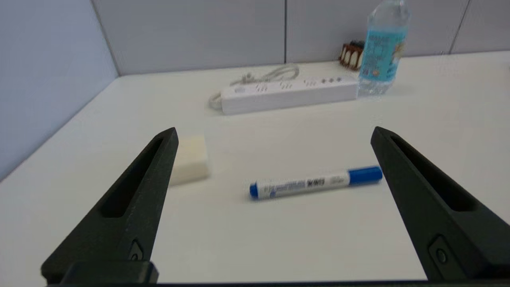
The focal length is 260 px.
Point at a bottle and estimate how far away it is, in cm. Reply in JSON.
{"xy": [390, 16], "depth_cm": 39.9}
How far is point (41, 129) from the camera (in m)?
0.395
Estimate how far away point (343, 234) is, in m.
0.235
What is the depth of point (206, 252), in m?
0.229
